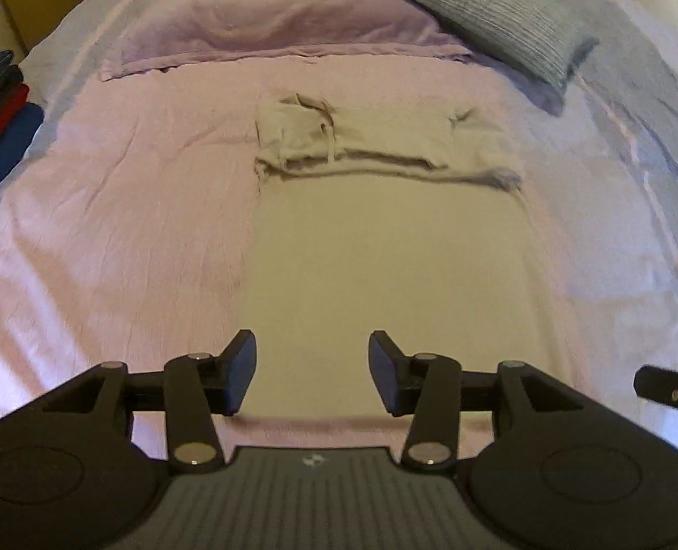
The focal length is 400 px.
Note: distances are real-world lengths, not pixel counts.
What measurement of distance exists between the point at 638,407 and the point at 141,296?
0.580 metres

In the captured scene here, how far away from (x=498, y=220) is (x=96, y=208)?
1.814 ft

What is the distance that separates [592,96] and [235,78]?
742mm

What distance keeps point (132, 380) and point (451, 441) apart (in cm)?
7.6

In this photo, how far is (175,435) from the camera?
2.66 inches

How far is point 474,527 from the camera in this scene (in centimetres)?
4.7

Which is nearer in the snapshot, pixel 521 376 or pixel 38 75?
pixel 521 376

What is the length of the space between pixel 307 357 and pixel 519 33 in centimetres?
68.3

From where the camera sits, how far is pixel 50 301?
0.384 m

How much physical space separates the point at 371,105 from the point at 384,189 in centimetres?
19.5

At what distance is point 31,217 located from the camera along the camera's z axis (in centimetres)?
45.5

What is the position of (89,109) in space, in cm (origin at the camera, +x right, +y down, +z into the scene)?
(-48.0, -31.4, 61.1)

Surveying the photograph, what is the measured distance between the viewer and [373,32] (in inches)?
27.34

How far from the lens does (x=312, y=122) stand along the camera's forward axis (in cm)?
57.3

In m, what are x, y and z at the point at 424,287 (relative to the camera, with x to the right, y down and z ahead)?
(0.094, 0.014, 0.430)

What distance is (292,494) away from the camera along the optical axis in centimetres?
5.5

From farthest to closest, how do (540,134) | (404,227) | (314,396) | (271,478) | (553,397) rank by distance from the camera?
(540,134), (404,227), (314,396), (553,397), (271,478)

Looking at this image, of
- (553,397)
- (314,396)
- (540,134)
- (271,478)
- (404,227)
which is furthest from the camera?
(540,134)

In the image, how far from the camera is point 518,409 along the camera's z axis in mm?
76

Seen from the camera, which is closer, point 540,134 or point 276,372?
point 276,372

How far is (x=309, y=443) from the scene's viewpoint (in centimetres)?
33.5

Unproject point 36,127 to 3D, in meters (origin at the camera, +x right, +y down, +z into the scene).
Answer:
(-0.597, -0.283, 0.581)

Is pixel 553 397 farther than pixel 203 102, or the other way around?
pixel 203 102
